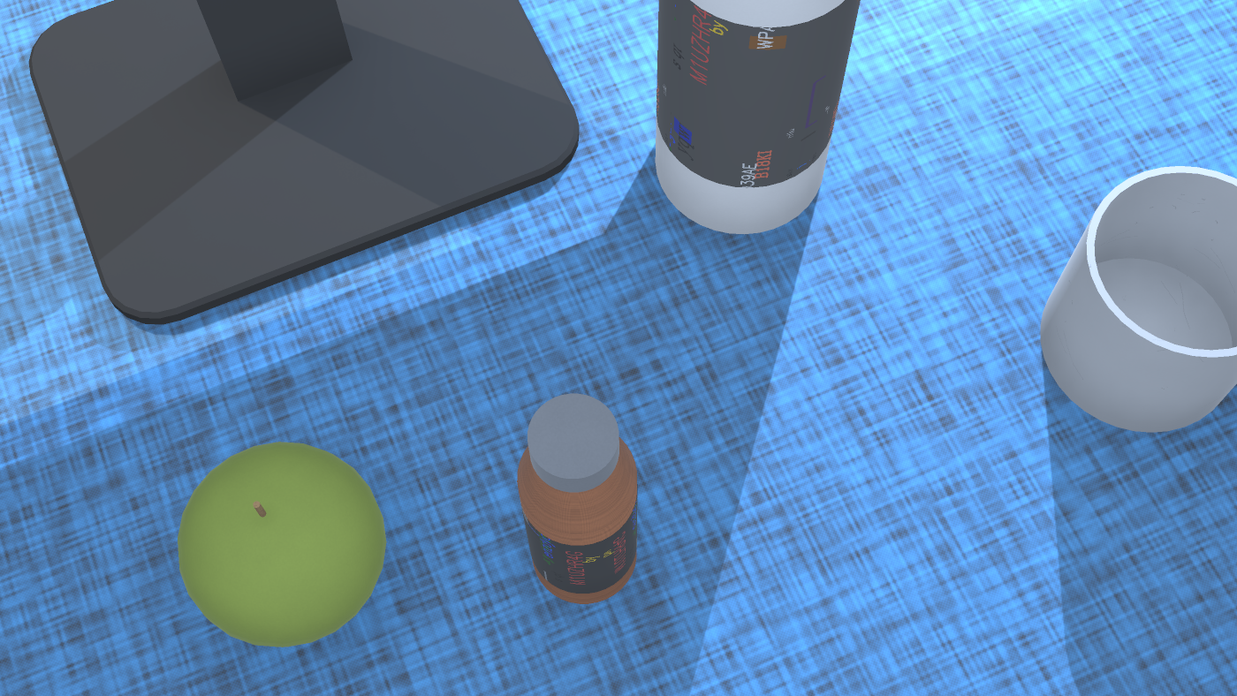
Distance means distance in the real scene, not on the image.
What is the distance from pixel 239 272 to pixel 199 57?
115mm

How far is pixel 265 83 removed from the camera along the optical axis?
0.70 metres

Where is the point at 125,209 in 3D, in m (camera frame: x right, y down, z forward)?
(-0.215, -0.060, 0.682)

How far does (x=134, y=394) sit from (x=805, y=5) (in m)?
0.32

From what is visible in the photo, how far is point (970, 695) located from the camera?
1.969ft

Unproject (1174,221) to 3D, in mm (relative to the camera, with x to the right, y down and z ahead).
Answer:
(229, -52, 642)

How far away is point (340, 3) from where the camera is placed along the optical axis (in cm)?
72.7

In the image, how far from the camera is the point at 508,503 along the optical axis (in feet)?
2.08

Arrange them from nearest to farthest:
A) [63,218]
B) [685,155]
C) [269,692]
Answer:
[269,692]
[685,155]
[63,218]

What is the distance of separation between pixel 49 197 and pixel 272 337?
12.7cm

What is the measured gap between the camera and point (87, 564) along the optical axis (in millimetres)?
625

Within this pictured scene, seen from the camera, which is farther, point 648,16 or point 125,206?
point 648,16

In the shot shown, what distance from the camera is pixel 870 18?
0.73m

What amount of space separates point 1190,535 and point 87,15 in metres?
0.54

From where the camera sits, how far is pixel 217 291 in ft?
2.18

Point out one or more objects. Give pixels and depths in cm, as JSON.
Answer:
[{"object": "bottle", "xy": [579, 500], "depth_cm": 52.2}]

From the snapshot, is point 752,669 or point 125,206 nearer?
point 752,669

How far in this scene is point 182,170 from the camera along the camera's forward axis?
0.69 metres
